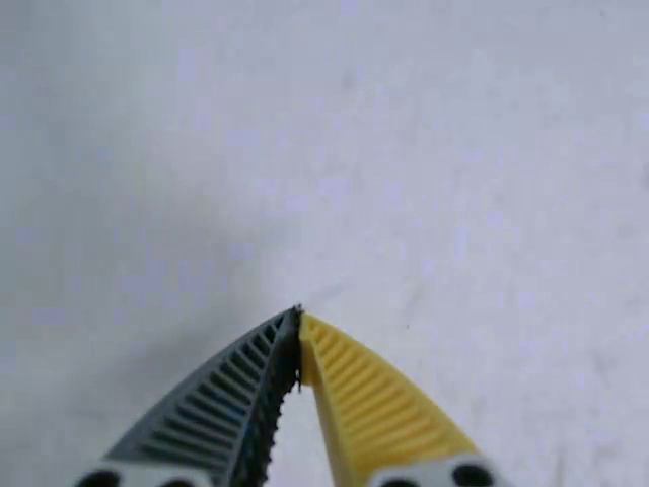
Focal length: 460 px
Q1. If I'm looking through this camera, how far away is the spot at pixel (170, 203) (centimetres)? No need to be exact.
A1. That's 15 centimetres.

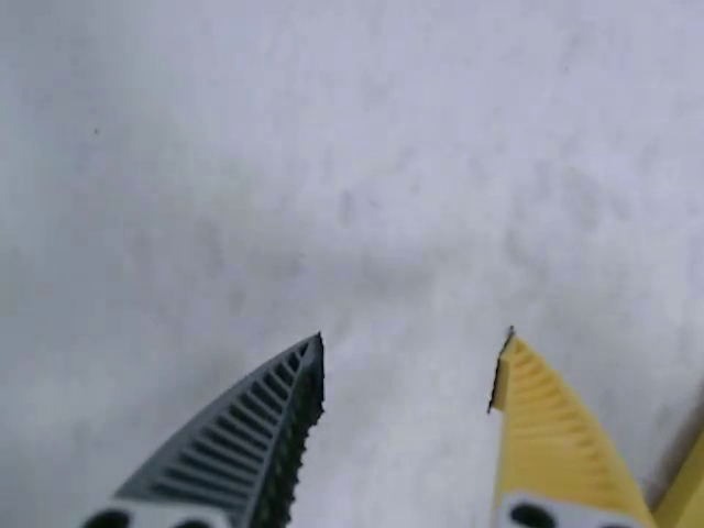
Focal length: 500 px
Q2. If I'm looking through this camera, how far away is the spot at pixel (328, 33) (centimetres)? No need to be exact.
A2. That's 15 centimetres.

